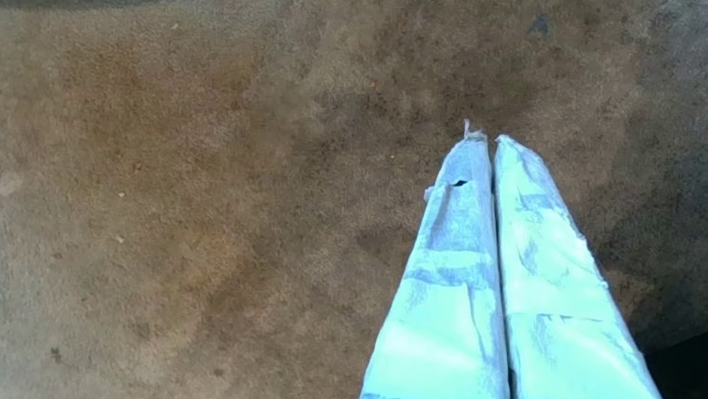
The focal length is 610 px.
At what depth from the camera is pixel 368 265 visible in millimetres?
576

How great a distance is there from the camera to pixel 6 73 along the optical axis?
1.886 ft

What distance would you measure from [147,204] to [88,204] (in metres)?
0.057

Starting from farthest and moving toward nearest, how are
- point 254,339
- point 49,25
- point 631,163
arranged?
point 254,339
point 49,25
point 631,163

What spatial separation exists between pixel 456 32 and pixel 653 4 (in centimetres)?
16.3

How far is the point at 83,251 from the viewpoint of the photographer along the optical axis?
61.6 cm

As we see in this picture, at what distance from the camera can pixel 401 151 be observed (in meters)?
0.537

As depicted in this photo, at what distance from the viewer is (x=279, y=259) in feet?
1.927

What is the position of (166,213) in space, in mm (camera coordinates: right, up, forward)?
(-172, -13, 589)

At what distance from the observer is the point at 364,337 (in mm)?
598

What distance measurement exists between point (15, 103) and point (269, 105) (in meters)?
0.232

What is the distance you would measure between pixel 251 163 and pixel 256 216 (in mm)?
51

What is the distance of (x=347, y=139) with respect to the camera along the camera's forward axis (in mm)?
542

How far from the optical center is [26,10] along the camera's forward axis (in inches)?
21.85

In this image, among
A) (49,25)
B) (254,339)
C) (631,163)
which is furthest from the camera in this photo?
(254,339)

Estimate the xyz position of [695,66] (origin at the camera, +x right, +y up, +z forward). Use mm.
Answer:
(287, 112, 474)

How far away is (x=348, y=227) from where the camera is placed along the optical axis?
1.861 feet

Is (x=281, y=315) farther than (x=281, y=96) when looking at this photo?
Yes

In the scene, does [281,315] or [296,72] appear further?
[281,315]

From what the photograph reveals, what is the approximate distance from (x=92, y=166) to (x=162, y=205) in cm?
7.2

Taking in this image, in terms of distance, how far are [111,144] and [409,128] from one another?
270 mm

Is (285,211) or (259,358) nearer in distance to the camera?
(285,211)

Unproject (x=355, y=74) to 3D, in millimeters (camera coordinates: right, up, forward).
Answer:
(3, 107, 524)
